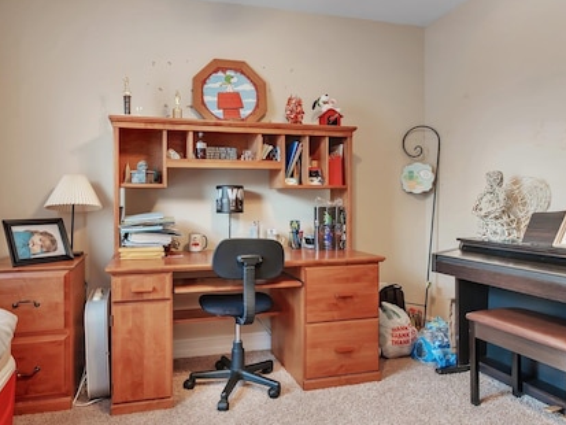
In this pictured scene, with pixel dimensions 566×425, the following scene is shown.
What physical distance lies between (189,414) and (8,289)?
1.13 metres

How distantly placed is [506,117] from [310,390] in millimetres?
2154

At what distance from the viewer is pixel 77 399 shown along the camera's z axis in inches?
84.8

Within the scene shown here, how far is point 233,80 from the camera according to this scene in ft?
9.20

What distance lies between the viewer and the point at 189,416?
6.64ft

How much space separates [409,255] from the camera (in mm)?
3321

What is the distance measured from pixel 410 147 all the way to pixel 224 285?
200 centimetres

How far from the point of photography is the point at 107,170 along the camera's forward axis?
259cm

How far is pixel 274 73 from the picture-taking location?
293 cm

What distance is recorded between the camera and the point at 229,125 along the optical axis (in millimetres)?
2536

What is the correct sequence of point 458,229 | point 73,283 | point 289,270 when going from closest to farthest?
point 73,283
point 289,270
point 458,229

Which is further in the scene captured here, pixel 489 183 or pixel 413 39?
pixel 413 39

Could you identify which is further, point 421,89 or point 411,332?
point 421,89

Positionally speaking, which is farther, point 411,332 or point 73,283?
point 411,332

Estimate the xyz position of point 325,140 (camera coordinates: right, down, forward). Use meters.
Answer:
(0.30, -0.52, 2.79)

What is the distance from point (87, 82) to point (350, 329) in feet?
7.68

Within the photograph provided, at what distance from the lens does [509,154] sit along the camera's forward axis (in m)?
2.65

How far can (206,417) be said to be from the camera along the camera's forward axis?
2013 mm

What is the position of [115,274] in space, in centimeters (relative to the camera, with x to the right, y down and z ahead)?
(-87, 32, 200)

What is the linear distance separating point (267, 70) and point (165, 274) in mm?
1709

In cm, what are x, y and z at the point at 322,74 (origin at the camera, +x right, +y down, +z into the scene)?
(30, -109, 306)

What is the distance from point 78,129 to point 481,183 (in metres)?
2.82

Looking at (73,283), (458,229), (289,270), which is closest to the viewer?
(73,283)
